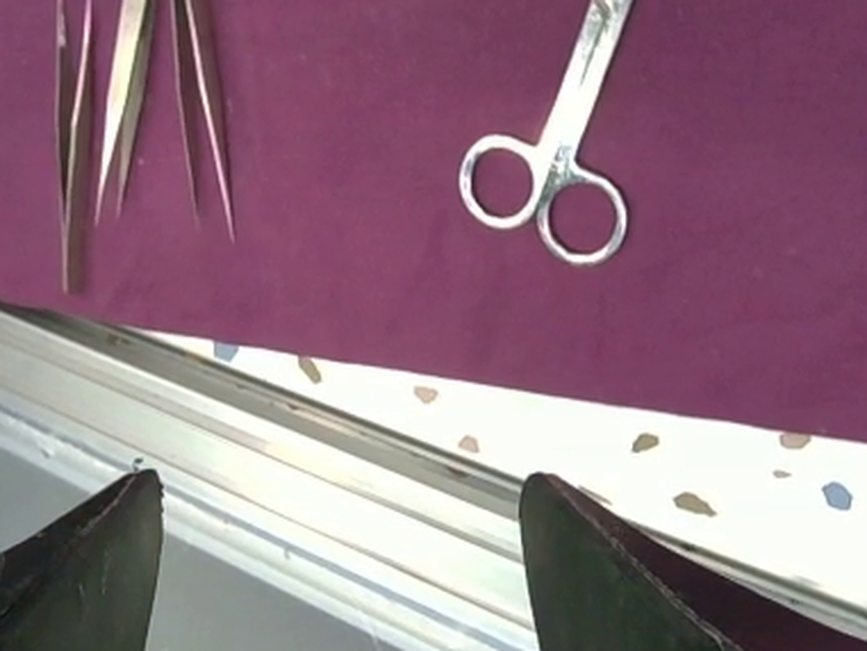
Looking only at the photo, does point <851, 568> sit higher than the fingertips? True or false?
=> False.
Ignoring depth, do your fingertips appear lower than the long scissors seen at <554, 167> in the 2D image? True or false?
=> True.
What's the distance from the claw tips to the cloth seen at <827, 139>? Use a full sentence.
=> The cloth seen at <827, 139> is located 15.7 centimeters from the end effector's fingertips.
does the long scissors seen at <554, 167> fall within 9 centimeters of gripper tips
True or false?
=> false
